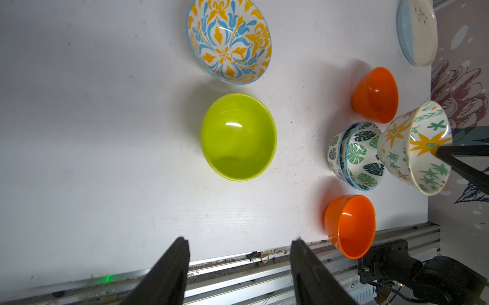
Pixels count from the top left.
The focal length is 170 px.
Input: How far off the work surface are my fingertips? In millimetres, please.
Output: About 181 millimeters
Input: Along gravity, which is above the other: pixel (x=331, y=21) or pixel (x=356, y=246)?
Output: Pixel (x=356, y=246)
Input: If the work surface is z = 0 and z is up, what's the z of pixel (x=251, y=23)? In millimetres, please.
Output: About 37 millimeters
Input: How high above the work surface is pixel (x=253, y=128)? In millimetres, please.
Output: About 28 millimeters
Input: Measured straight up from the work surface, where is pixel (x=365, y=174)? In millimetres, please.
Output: About 47 millimeters
